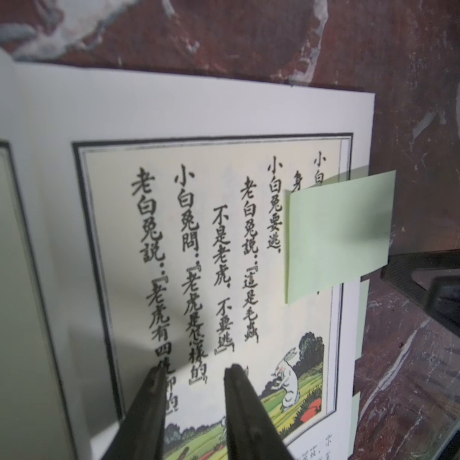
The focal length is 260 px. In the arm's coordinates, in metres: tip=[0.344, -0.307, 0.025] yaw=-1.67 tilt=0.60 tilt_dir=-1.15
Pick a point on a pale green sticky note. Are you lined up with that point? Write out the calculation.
Pale green sticky note: pixel (339, 216)
Spot straight below the gripper: (183, 360)
Gap right in the image ≈ 0.088 m
Gap up in the image ≈ 0.049 m
Image right, in the arm's axes = (cos(yaw), sin(yaw)) = (cos(-1.67), sin(-1.67)) = (-0.099, -0.995)
Image up, in the arm's axes = (-sin(yaw), cos(yaw)) = (0.995, -0.099)
Move = gap right · image right + gap up · image up = 0.088 · (-0.099, -0.995) + 0.049 · (0.995, -0.099) = (0.040, -0.092) m
Target = tip + move = (0.344, -0.307) + (0.040, -0.092) = (0.384, -0.399) m
Length of the move = √(0.040² + (-0.092)²) = 0.100 m
Lined up (within 0.02 m)? 0.100 ≥ 0.02, so no
